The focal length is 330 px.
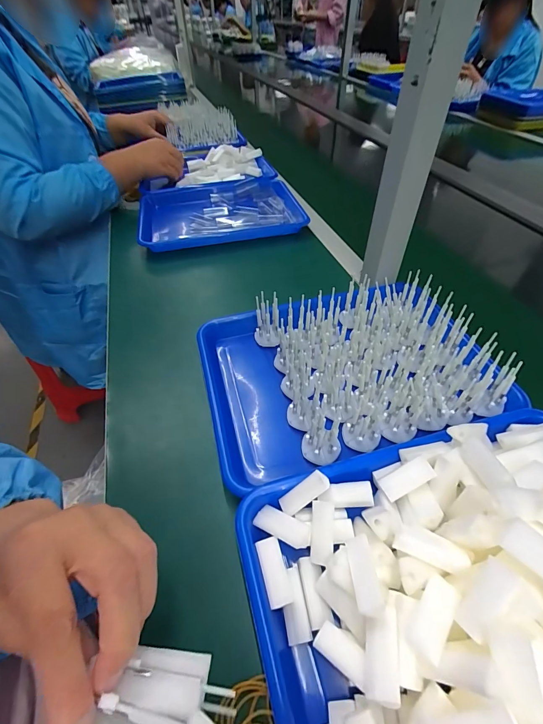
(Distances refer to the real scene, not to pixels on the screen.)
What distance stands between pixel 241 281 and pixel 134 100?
1.282 m

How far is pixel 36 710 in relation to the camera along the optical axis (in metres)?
0.247

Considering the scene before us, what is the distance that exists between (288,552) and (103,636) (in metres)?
0.158

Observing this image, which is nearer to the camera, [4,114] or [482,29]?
[4,114]

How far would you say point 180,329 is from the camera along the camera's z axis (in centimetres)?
51.7

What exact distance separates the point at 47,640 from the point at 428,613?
0.686 ft

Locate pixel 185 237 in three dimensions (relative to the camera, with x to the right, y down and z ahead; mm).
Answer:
(-164, -238, 626)

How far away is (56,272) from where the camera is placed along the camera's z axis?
80.9 centimetres

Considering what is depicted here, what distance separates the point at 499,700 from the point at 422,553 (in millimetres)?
73

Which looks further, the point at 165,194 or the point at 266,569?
the point at 165,194

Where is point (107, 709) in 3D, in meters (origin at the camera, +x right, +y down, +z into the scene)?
(-0.071, 0.150, 0.141)

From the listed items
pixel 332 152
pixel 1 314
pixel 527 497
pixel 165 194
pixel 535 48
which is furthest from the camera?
pixel 332 152

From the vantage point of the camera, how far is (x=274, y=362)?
0.420 meters

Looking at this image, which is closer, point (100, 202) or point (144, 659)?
point (144, 659)

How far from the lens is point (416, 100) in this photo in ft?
1.150

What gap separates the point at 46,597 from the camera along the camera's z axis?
5.79 inches

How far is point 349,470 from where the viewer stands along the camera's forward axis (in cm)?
30.0

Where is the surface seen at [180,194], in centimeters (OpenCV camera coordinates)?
(-21.6, -39.8, 77.5)

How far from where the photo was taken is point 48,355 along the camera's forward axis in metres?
0.926

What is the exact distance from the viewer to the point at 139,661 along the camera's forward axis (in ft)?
0.531

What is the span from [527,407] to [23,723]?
1.659 feet

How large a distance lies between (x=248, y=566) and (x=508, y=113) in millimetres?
1775

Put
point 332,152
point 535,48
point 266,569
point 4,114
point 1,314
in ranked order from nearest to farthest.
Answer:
point 266,569 < point 4,114 < point 1,314 < point 535,48 < point 332,152
